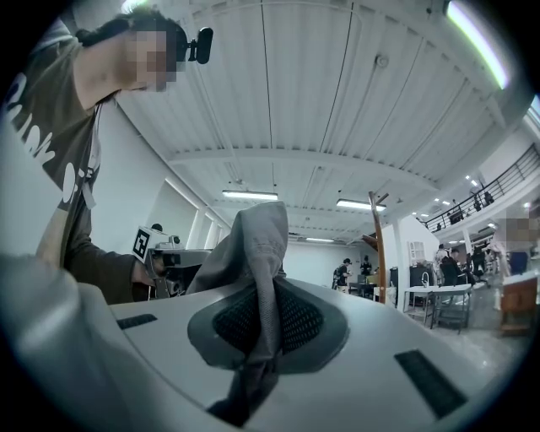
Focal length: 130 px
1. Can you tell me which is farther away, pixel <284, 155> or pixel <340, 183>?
Pixel <340, 183>.
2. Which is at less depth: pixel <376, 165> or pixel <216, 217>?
Pixel <376, 165>.
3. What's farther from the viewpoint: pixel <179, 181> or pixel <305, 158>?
Pixel <179, 181>.
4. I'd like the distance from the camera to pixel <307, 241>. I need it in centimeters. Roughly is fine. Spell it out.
Four hundred eighty-nine centimetres.
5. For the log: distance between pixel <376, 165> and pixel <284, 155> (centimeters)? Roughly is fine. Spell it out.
One hundred fifty-four centimetres.
